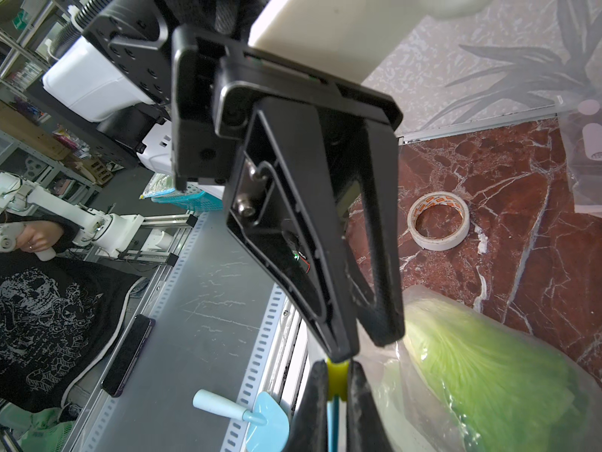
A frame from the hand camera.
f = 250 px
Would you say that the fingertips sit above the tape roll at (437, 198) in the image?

no

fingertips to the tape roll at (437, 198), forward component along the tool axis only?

348 mm

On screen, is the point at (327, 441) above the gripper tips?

no

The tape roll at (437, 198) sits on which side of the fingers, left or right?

right

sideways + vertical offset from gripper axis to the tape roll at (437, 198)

172 mm right, 64 mm down

